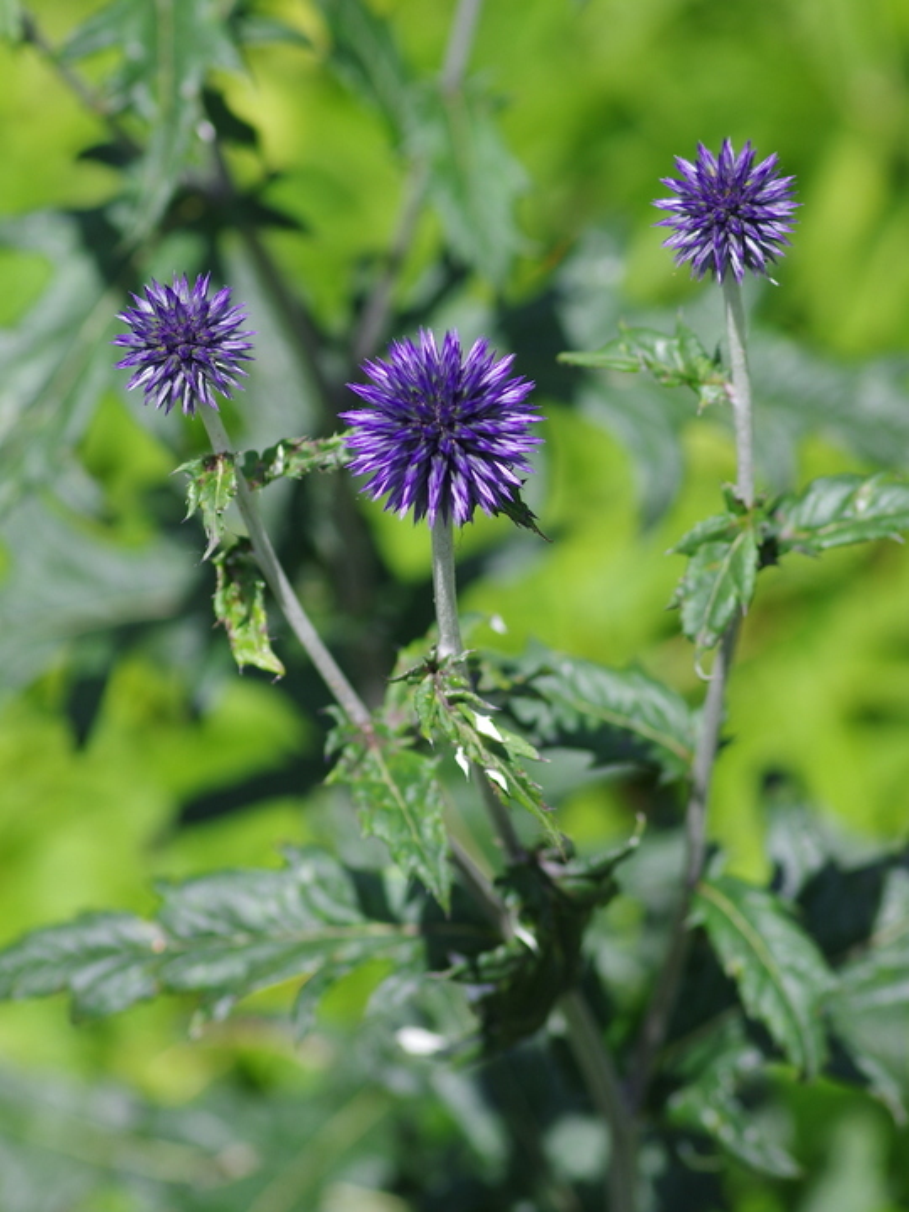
Looking through the camera, the shaded leaf located at (600, 707) is about 0.467 metres away.
The range from the camera to the sunlit leaf located at (768, 965) is 0.446 metres.
